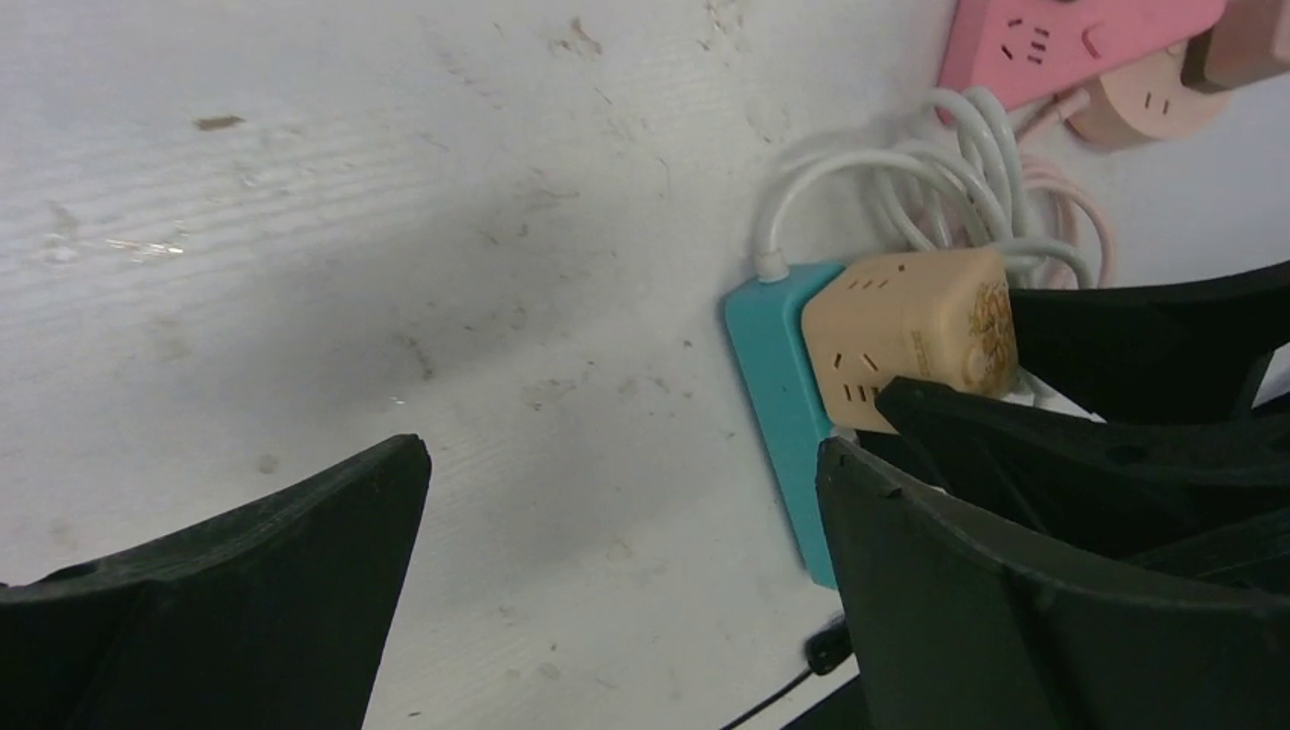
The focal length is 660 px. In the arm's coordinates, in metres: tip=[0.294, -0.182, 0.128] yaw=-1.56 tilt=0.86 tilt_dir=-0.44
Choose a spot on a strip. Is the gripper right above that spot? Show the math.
Strip: pixel (782, 396)
Going straight down, the gripper lands at: (493, 379)
Gap right in the picture ≈ 0.116 m
Gap up in the picture ≈ -0.010 m
Picture right, in the arm's axes = (cos(yaw), sin(yaw)) = (cos(-1.56), sin(-1.56)) = (0.011, -1.000)
Picture up, in the arm's axes = (-sin(yaw), cos(yaw)) = (1.000, 0.011)
Move = gap right * picture right + gap up * picture up = 0.116 * (0.011, -1.000) + (-0.010) * (1.000, 0.011) = (-0.009, -0.116) m
Target = tip + move = (0.294, -0.182) + (-0.009, -0.116) = (0.285, -0.298) m
Length of the move = sqrt((-0.009)^2 + (-0.116)^2) = 0.116 m
Lined up (within 0.02 m)? 0.116 >= 0.02, so no
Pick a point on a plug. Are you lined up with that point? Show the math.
Plug: pixel (913, 335)
Going straight down, the gripper lands at: (493, 379)
Gap right in the picture ≈ 0.120 m
Gap up in the picture ≈ 0.020 m
Picture right, in the arm's axes = (cos(yaw), sin(yaw)) = (cos(-1.56), sin(-1.56)) = (0.011, -1.000)
Picture up, in the arm's axes = (-sin(yaw), cos(yaw)) = (1.000, 0.011)
Move = gap right * picture right + gap up * picture up = 0.120 * (0.011, -1.000) + 0.020 * (1.000, 0.011) = (0.021, -0.120) m
Target = tip + move = (0.294, -0.182) + (0.021, -0.120) = (0.315, -0.302) m
Length of the move = sqrt(0.021^2 + (-0.120)^2) = 0.122 m
Lined up (within 0.02 m)? 0.122 >= 0.02, so no
